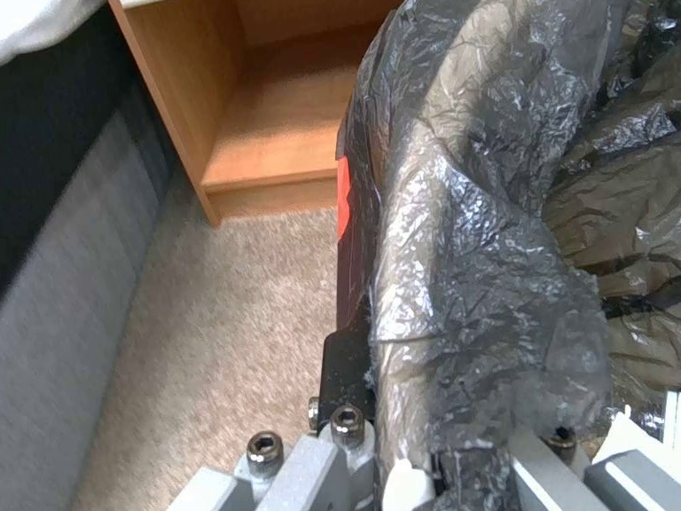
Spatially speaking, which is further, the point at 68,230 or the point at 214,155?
the point at 214,155

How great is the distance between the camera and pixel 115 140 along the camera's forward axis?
64.1cm

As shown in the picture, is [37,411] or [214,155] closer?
[37,411]

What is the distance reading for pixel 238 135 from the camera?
69.8 cm

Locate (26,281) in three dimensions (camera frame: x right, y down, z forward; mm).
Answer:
(-337, 21, 467)

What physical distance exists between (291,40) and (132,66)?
297 mm

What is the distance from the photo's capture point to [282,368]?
0.546 metres

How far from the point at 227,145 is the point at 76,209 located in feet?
0.737

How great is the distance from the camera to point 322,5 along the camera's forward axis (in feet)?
2.573

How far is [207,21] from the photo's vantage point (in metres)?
0.691

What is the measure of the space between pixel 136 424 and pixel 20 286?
18.0cm

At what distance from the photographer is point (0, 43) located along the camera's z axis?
40.0cm

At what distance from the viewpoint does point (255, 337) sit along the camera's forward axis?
1.895ft

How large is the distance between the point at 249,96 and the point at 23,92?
0.353 m

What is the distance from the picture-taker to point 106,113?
1.885 feet

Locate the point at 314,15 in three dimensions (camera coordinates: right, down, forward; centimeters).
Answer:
(-4.7, -32.3, 79.5)

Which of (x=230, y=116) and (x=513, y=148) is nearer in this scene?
(x=513, y=148)
